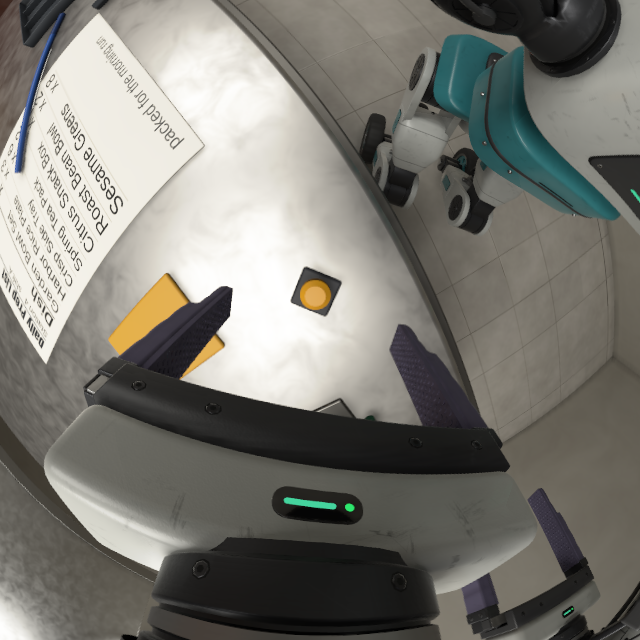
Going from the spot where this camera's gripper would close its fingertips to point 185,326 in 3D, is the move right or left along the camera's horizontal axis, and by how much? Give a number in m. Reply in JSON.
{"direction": "left", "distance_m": 0.063}

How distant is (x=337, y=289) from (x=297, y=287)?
48mm

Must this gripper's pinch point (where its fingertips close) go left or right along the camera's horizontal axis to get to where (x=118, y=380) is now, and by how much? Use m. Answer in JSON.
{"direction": "left", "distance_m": 0.055}

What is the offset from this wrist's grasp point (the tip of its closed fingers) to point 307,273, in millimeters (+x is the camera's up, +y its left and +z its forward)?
(54, 10, 111)

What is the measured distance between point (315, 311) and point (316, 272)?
4.9 centimetres

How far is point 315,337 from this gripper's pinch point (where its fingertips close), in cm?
15.2

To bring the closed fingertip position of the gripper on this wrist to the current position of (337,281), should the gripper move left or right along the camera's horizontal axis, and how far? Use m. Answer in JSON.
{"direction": "right", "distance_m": 0.025}

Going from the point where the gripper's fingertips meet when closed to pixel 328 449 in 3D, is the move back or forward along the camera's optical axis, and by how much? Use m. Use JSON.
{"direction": "back", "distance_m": 0.144}

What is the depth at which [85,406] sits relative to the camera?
1.413 feet

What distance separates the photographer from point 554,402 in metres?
1.499

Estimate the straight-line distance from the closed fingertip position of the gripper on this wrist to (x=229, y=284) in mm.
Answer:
172

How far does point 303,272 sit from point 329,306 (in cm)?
5.2

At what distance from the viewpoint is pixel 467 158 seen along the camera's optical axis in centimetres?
81.4

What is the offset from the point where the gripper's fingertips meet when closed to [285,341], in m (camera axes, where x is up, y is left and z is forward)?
(-0.029, 0.041, 0.153)

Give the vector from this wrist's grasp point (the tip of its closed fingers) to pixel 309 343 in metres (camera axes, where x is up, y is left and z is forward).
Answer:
(-0.031, 0.009, 0.154)

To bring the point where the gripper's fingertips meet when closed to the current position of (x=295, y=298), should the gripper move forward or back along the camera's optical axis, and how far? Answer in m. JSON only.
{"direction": "forward", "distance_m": 0.123}

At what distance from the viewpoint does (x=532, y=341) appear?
1304mm

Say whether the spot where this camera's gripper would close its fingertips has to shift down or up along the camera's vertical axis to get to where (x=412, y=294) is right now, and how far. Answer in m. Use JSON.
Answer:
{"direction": "up", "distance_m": 0.032}

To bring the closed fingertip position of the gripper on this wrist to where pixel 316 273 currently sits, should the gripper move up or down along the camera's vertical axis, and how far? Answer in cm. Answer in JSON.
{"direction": "up", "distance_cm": 5.4}

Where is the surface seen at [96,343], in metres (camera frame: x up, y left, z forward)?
(-0.041, 0.391, 0.370)
